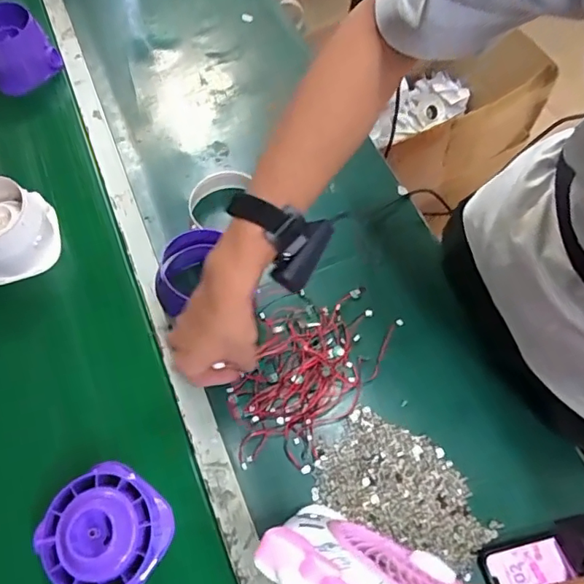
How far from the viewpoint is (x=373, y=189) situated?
76.7cm

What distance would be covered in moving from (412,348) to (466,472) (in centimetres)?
16.2

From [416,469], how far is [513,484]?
0.12 meters

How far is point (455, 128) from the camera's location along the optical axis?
109.0cm

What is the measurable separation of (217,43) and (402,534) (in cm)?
85.3

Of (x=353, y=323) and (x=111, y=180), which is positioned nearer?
(x=353, y=323)

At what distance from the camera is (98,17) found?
954 millimetres

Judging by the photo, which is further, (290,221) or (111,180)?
(111,180)

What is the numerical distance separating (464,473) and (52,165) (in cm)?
79.0

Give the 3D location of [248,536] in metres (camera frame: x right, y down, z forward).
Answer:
(-0.054, 0.284, 0.596)

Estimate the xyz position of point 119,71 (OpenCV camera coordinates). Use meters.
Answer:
(-0.336, -0.431, 0.933)

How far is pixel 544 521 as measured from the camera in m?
0.62

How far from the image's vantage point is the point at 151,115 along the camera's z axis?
2.809 feet

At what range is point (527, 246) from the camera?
1.583 feet

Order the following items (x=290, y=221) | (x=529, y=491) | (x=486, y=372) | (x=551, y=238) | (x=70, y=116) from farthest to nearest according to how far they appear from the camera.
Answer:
(x=70, y=116) > (x=486, y=372) > (x=529, y=491) > (x=551, y=238) > (x=290, y=221)

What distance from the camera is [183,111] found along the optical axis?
84.8cm

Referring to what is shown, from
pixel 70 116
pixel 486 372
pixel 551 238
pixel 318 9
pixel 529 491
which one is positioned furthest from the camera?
pixel 318 9

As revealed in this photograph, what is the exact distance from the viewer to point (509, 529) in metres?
0.61

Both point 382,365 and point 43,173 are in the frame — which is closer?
point 382,365

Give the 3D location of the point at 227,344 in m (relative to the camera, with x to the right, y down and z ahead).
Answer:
(-0.058, 0.046, 0.442)

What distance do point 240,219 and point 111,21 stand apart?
787 millimetres

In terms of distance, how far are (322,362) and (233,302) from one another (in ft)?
0.86

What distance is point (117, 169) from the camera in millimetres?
794
